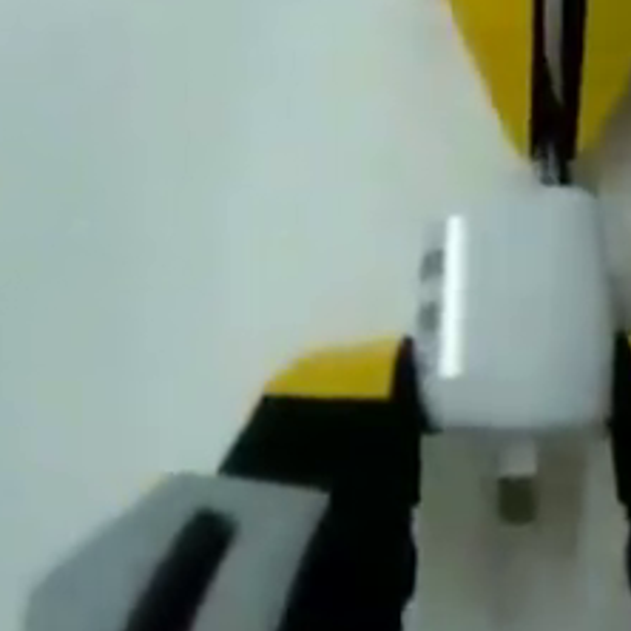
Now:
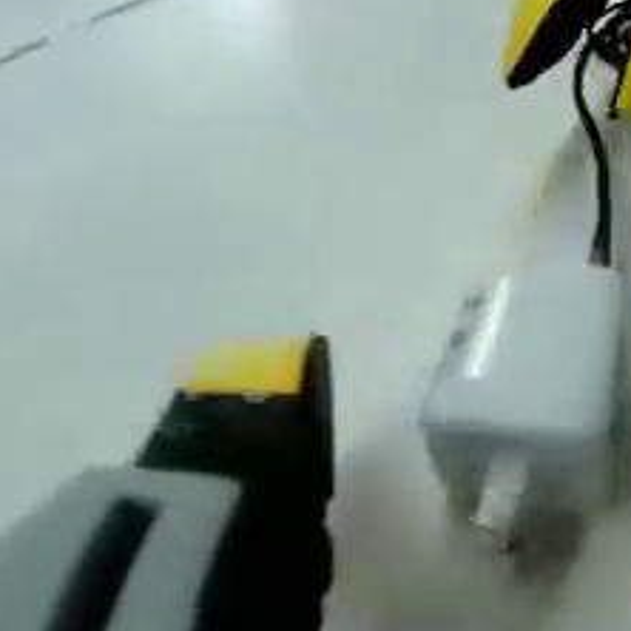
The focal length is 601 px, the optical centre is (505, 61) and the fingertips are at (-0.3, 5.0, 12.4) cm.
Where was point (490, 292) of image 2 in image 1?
[445, 243]
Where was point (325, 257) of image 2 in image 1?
[229, 137]
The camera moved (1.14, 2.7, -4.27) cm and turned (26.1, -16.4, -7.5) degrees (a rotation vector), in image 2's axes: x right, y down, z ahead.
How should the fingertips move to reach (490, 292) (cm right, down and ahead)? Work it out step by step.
In image 1: (445, 243)
Lens distortion: small
Without the rotation = (445, 243) rotated by (-26.1, 16.4, 7.5) degrees = (577, 623)
Shift in y = 623 - 292 = 331 px
Pixels from centre = 623 - 61 = 562 px
Depth = (focal length × move down - pixels from centre × move ahead) / shift = (601 × 2.7 - 562 × (-4.27)) / 331 = (1622.7 - (-2399.74)) / 331 = 4022.44 / 331 = 12.2 cm
Right of the camera ≈ -0.3 cm
Down from the camera ≈ 4.9 cm
From the fingertips = (right, down, depth) - fingertips = (-0.3, 4.9, 12.2) - (-0.3, 5.0, 12.4) = (0.0, -0.1, -0.2) cm
Would closing now pinch that exact spot? yes
